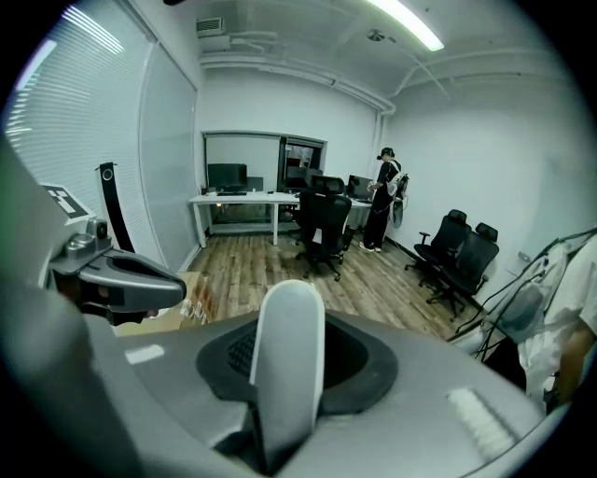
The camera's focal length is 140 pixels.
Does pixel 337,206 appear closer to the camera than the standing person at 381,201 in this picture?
Yes
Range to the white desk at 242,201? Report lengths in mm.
It's about 1865 millimetres away.
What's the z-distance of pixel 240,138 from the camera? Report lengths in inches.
Estimated at 79.1 inches.
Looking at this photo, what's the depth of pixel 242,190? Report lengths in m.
Roughly 2.301 metres.
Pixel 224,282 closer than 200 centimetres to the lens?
Yes
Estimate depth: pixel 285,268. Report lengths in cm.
I'd estimate 182.2 centimetres.
